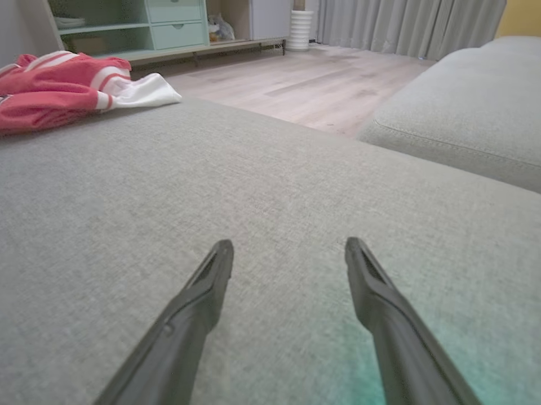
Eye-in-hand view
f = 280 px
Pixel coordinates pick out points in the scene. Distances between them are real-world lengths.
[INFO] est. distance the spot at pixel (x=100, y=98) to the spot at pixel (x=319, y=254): 0.272 m.
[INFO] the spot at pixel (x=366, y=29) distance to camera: 3.295 m.
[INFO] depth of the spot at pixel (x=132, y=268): 0.126 m.
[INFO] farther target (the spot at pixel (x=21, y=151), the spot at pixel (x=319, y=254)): The spot at pixel (x=21, y=151).
